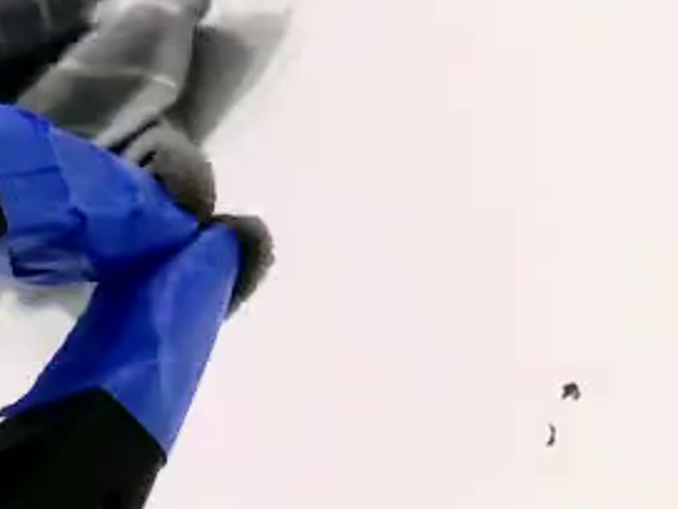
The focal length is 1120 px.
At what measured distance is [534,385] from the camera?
0.21 meters

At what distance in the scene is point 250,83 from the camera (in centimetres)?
34.0

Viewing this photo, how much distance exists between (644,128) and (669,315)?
0.04 m

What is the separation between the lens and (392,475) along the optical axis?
0.22m

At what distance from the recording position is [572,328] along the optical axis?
0.690ft

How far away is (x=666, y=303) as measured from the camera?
0.20 metres

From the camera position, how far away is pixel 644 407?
0.633ft

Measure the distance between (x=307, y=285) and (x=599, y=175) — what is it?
79 mm

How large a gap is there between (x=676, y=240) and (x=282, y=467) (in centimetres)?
9.7

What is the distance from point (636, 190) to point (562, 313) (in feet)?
0.09

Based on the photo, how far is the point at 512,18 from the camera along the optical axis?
0.869 feet

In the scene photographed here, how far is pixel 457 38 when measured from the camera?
0.28 m

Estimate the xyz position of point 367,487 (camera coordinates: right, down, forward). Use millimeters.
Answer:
(5, 45, 228)

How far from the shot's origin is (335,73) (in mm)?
308

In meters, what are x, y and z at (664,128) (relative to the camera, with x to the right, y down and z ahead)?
(0.062, -0.024, 0.216)

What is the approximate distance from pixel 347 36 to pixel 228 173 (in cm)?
5.2

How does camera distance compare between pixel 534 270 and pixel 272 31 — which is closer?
pixel 534 270

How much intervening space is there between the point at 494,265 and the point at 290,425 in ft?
0.19

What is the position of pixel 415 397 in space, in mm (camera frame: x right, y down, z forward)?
(15, 28, 230)

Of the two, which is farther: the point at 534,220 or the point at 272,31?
the point at 272,31
